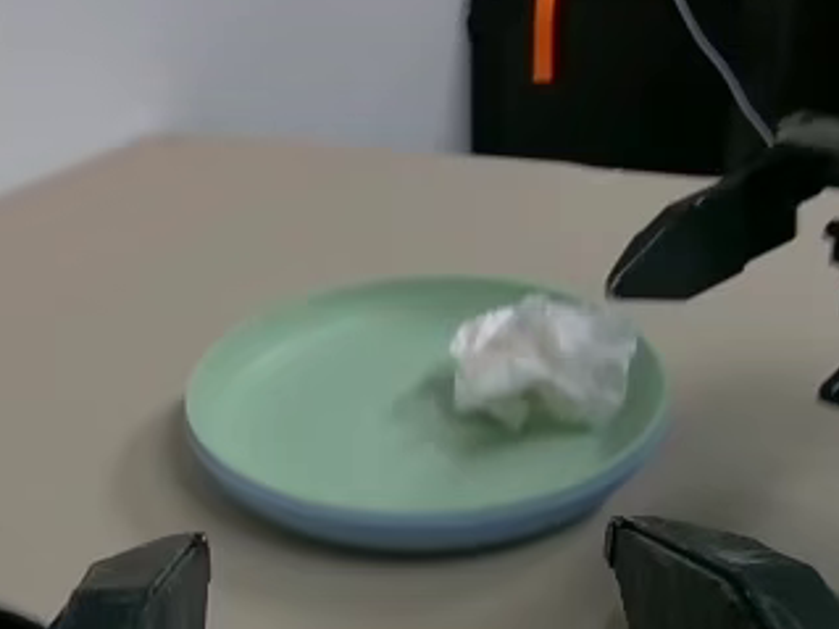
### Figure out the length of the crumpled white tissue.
Roughly 2.6 inches.

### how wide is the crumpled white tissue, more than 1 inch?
Yes.

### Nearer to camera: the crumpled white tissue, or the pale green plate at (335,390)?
The crumpled white tissue is nearer.

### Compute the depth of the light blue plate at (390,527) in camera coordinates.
I'd say 13.8 inches.

